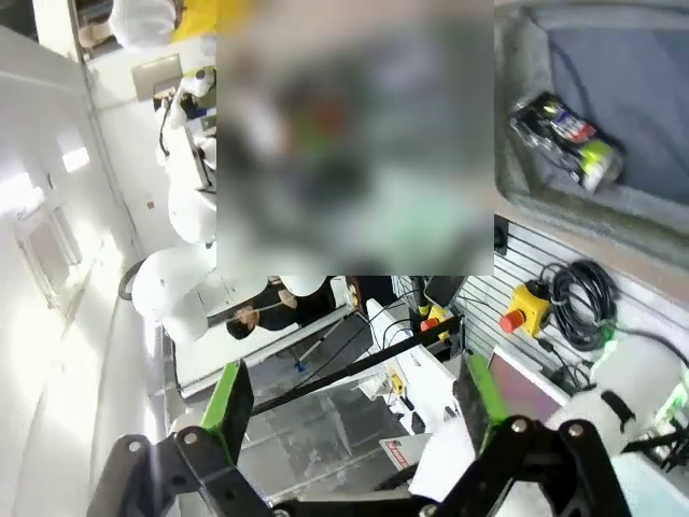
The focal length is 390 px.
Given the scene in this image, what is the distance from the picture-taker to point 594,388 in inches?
16.93

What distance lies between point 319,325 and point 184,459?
11.881 feet

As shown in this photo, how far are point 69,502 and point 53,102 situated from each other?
376.2 centimetres

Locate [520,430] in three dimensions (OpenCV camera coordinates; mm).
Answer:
(51, 48, 99)

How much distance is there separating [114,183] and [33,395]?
4112 mm

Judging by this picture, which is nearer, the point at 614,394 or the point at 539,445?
the point at 539,445

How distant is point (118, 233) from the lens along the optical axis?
4.443 m

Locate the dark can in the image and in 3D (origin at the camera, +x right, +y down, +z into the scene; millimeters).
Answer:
(565, 141), at (220, -124, 332)

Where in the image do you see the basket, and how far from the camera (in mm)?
[516, 177], 406 mm

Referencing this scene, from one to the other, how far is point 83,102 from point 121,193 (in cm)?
145.4

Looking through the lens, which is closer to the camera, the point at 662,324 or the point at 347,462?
the point at 662,324

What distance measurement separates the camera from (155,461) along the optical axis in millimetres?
94

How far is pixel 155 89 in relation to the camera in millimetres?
4691

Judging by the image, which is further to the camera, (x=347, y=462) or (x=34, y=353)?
(x=347, y=462)

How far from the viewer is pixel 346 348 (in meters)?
4.020

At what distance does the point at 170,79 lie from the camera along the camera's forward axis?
4722 mm

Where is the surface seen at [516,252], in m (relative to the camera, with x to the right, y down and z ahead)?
(0.344, -0.026, 0.731)

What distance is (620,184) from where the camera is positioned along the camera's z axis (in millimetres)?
322

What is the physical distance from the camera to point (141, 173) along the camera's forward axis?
16.205 ft
